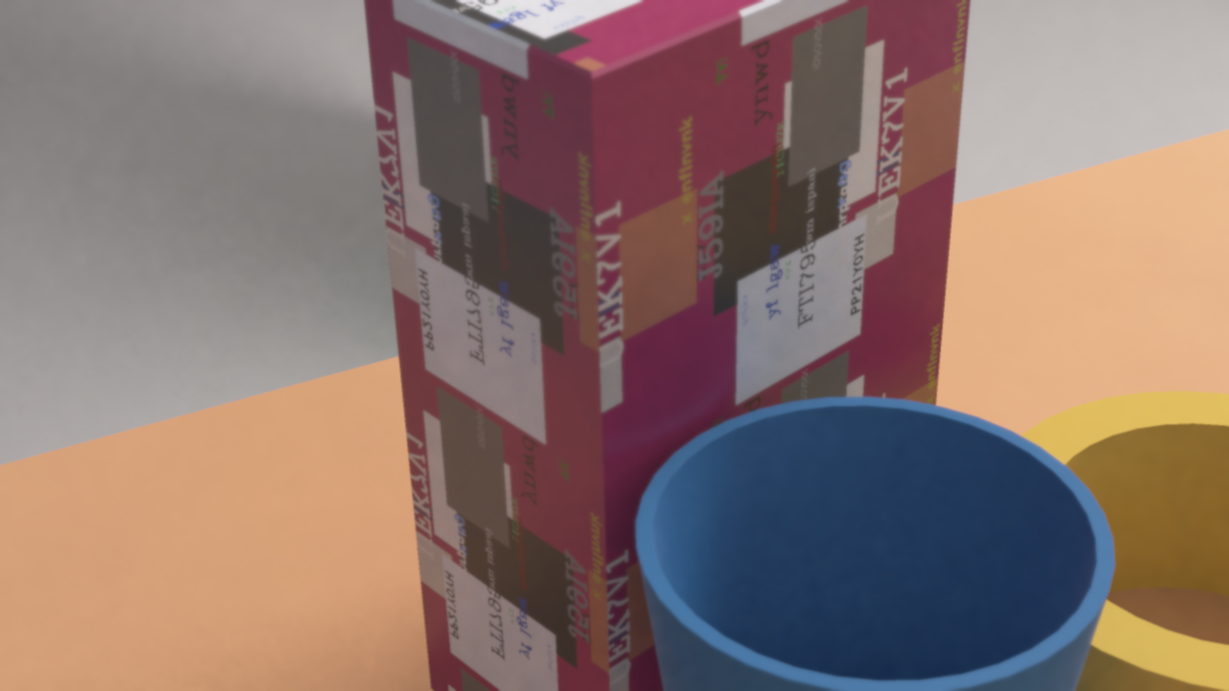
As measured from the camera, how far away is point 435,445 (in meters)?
0.39

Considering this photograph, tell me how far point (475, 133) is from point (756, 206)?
0.05 meters

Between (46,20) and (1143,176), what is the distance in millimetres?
2107

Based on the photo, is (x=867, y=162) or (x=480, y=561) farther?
(x=480, y=561)

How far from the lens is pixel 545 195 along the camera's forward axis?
0.33 meters

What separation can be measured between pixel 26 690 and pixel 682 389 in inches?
7.24

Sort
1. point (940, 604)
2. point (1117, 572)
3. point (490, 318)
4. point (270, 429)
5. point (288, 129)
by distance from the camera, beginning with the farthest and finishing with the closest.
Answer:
point (288, 129) > point (270, 429) > point (1117, 572) > point (940, 604) > point (490, 318)

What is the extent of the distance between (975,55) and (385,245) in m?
0.81

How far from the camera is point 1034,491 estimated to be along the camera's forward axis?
35.3 centimetres

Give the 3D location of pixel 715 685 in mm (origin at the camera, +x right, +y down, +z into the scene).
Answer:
(17, 56, 316)

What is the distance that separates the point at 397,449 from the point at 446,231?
17.0cm

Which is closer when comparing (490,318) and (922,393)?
(490,318)

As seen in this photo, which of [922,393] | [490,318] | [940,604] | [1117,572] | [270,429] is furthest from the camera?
[270,429]

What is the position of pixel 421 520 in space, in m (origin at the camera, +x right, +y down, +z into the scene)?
(-0.041, 0.037, 0.407)

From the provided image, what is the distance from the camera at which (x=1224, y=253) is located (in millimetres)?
593

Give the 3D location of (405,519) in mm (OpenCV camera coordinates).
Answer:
(-53, 44, 489)

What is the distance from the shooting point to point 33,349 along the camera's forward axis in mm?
1829

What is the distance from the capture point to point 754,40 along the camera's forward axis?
12.96 inches

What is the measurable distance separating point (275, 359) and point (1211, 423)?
4.739 ft

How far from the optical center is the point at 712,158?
334 mm

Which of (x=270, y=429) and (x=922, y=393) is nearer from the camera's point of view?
(x=922, y=393)

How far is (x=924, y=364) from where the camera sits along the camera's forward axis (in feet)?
1.34

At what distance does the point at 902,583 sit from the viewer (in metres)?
0.38
